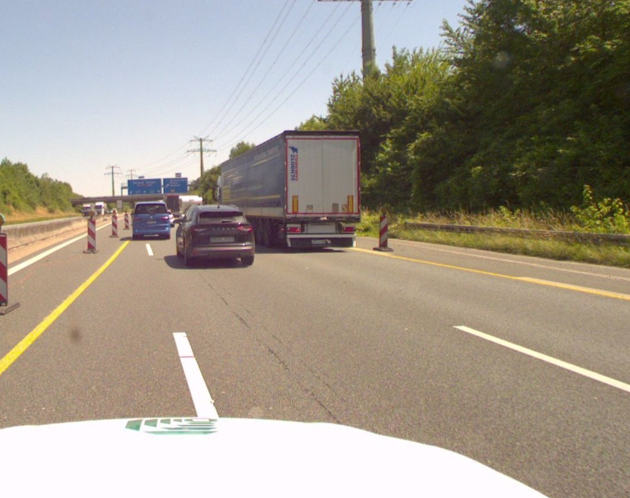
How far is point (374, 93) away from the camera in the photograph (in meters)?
46.6

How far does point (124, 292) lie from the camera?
9.78 meters

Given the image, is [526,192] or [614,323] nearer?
[614,323]

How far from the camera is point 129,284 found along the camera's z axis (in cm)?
1082

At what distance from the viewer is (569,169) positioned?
24.2m

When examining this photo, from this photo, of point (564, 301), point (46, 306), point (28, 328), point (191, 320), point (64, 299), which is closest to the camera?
point (28, 328)

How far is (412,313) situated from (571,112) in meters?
20.5

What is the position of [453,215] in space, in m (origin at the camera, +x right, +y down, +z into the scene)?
(5.97, -1.65, 29.48)

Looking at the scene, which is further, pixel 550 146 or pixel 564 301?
pixel 550 146

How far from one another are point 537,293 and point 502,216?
1205cm

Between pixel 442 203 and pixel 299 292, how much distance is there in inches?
880

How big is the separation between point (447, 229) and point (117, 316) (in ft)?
62.5

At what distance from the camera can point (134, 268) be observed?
1360cm

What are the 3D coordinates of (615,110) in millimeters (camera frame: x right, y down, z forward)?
(10823, -5341, 25088)

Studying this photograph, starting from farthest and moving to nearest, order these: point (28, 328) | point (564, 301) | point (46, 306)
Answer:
point (564, 301)
point (46, 306)
point (28, 328)

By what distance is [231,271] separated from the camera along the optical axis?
44.3 ft

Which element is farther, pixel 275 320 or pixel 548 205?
pixel 548 205

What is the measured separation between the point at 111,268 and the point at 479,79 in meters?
25.1

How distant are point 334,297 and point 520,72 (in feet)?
74.4

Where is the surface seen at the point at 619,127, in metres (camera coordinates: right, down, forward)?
(10.03, -4.29, 23.05)

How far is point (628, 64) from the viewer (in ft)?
77.6

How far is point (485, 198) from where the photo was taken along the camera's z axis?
27910 mm

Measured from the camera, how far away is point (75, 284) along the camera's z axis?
421 inches
